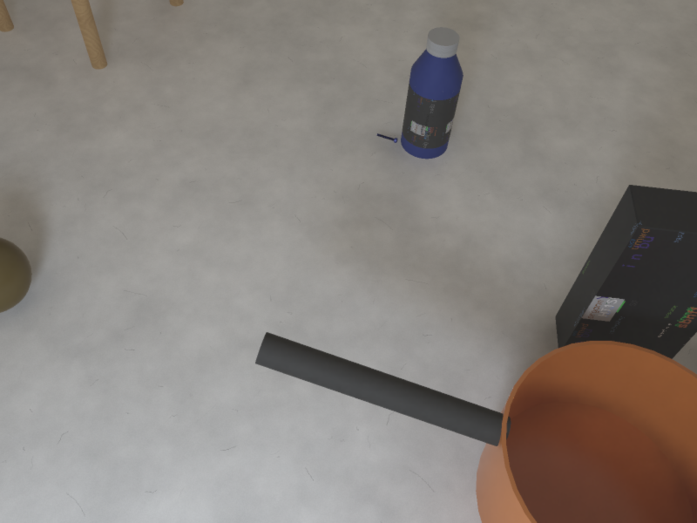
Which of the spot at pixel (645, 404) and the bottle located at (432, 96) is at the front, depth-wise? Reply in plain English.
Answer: Measured from the camera, the closer of the spot at pixel (645, 404) and the bottle located at (432, 96) is the spot at pixel (645, 404).
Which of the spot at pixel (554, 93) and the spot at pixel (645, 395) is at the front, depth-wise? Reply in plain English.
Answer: Measured from the camera, the closer of the spot at pixel (554, 93) and the spot at pixel (645, 395) is the spot at pixel (645, 395).
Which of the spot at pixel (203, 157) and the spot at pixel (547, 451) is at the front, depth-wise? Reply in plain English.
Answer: Measured from the camera, the closer of the spot at pixel (203, 157) and the spot at pixel (547, 451) is the spot at pixel (547, 451).
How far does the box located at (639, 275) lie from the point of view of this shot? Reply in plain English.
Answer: The box located at (639, 275) sits 47.3 centimetres from the camera.
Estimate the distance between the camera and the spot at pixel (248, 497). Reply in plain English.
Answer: In this image, the depth of the spot at pixel (248, 497) is roughly 48.7 centimetres.
